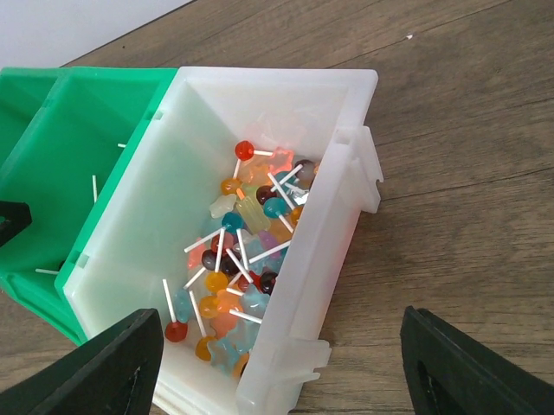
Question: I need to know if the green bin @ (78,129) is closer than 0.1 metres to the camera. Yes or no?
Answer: no

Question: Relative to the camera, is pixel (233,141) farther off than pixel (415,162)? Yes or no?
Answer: yes

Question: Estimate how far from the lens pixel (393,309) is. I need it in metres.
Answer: ~0.179 metres

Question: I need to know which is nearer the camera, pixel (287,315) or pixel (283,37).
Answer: pixel (287,315)

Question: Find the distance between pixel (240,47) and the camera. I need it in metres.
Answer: ~0.316 metres

